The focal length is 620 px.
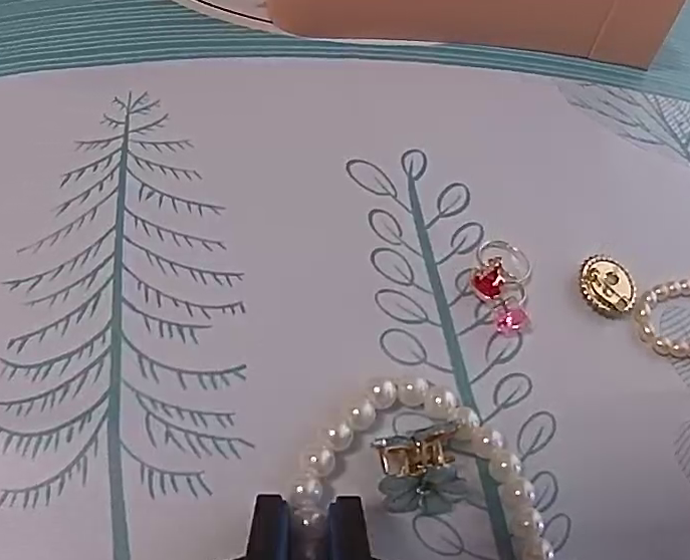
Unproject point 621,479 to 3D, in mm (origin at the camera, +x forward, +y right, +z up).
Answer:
(139, 71, -48)

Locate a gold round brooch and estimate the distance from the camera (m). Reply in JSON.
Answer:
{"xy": [607, 289], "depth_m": 0.167}

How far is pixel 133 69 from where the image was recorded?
0.644 ft

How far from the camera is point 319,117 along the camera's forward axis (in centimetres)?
19.3

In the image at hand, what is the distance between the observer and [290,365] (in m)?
0.144

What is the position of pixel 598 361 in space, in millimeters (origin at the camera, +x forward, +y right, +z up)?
(158, 69, -21)

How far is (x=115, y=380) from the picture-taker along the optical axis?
5.30 inches

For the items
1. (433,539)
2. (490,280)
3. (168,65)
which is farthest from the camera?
(168,65)

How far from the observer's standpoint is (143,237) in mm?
158

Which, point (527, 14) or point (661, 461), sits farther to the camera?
point (527, 14)

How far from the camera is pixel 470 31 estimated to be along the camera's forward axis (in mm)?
227

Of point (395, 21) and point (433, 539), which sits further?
point (395, 21)

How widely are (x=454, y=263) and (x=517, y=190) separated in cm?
4.0

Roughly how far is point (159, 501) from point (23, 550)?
3.2 centimetres

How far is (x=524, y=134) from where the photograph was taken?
206mm

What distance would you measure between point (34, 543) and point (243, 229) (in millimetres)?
95

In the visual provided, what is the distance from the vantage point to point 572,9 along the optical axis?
222 millimetres

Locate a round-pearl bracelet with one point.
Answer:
(514, 497)

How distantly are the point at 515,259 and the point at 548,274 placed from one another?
1.1 cm
